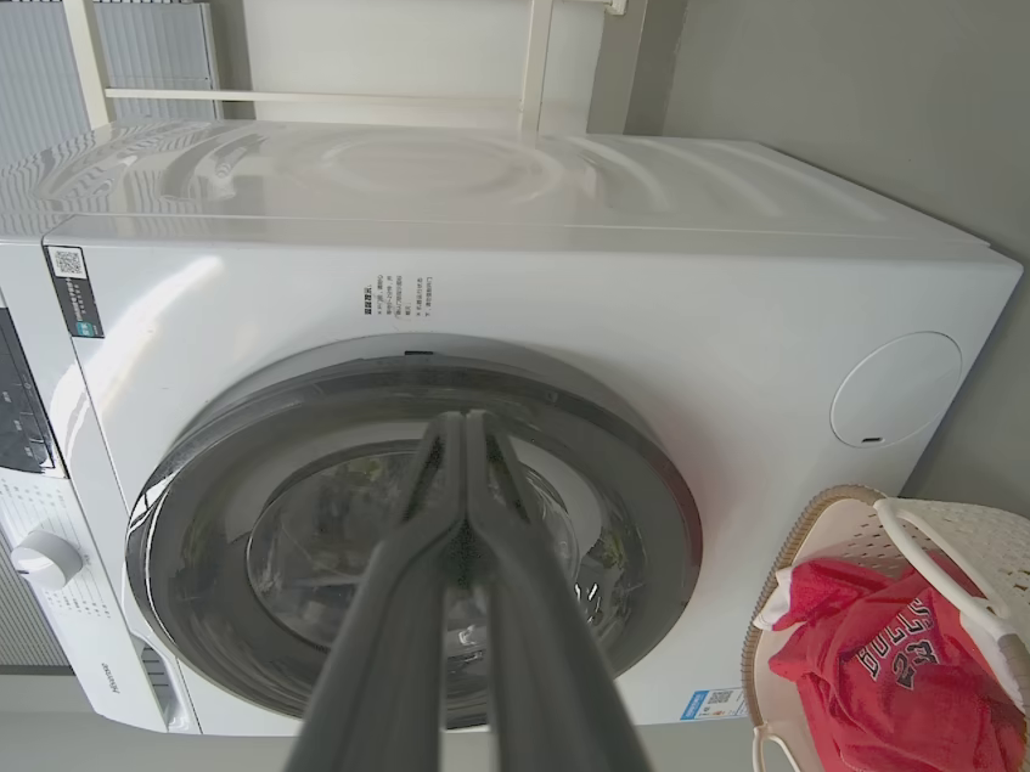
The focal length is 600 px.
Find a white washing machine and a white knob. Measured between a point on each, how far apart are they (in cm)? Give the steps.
White washing machine: pixel (212, 299), depth ≈ 37.5 cm
White knob: pixel (44, 557), depth ≈ 48.7 cm
Offset across the image ≈ 28.0 cm
Depth offset = 48.7 − 37.5 = 11.2 cm
Distance = √(offset across the image² + depth offset²) = √(28.0² + 11.2²) = 30.2 cm
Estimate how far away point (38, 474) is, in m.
0.453
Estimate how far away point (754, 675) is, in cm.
52.9
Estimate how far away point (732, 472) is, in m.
0.463
